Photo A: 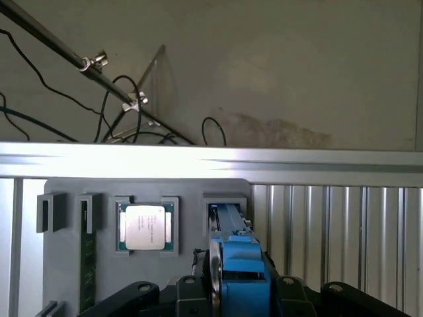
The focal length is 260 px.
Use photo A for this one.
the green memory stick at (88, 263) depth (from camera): 24.8 cm
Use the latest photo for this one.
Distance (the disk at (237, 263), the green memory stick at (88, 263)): 20.4 cm
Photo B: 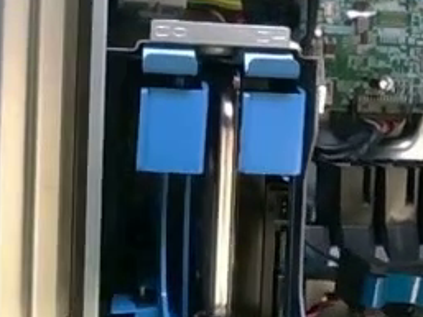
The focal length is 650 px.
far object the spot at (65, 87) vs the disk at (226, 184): the spot at (65, 87)
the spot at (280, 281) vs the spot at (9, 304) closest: the spot at (280, 281)
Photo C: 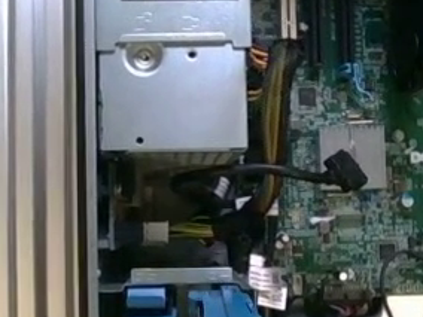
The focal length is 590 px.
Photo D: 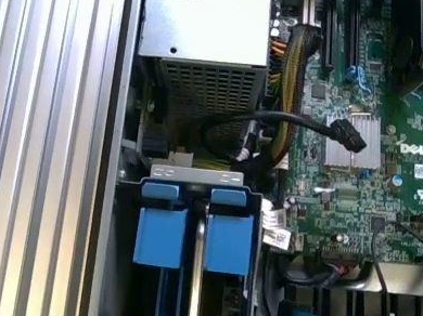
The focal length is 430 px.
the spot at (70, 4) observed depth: 40.8 cm
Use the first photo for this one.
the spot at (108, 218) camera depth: 25.8 cm
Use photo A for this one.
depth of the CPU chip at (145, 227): 24.5 cm
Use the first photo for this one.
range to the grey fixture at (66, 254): 25.6 cm
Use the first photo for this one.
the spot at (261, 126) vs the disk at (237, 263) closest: the disk at (237, 263)
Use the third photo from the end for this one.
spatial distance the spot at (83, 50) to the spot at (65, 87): 17.8 cm
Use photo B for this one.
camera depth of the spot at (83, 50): 18.4 cm
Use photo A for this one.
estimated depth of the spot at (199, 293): 8.6 cm
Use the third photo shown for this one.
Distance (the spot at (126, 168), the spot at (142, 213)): 3.7 cm
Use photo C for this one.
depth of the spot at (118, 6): 25.3 cm
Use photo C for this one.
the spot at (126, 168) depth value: 28.1 cm
